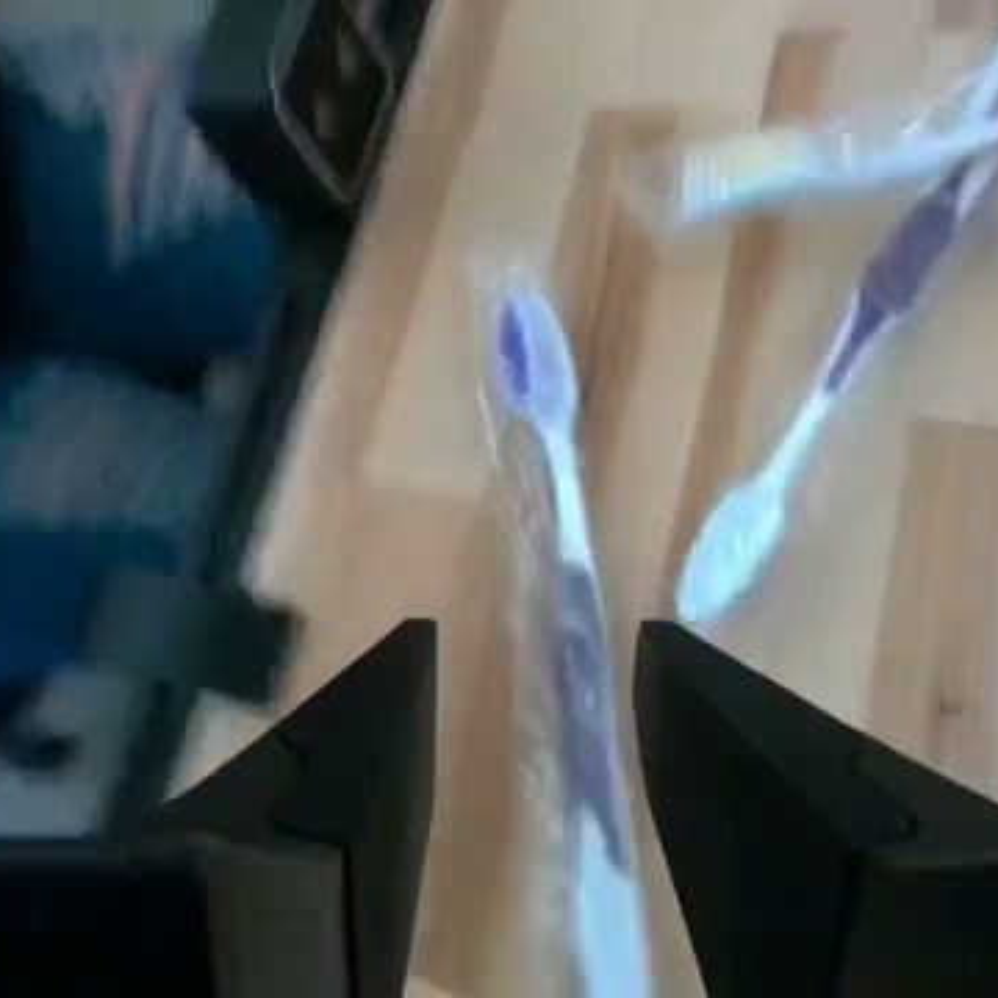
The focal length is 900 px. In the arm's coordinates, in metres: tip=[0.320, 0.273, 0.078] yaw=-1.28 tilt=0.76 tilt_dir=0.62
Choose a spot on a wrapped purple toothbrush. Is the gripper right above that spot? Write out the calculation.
Wrapped purple toothbrush: pixel (555, 644)
Spot straight below the gripper: (626, 727)
Error right in the picture: about -0.013 m
Error up in the picture: about 0.017 m
Picture right, in the arm's axes = (cos(yaw), sin(yaw)) = (cos(-1.28), sin(-1.28)) = (0.287, -0.958)
Picture up, in the arm's axes = (-sin(yaw), cos(yaw)) = (0.958, 0.287)
Move = error right * picture right + error up * picture up = -0.013 * (0.287, -0.958) + 0.017 * (0.958, 0.287) = (0.013, 0.017) m
Goal = tip + move = (0.320, 0.273) + (0.013, 0.017) = (0.333, 0.290) m
Length of the move = sqrt(0.013^2 + 0.017^2) = 0.021 m
Lined up (within 0.02 m)? 0.021 >= 0.02, so no
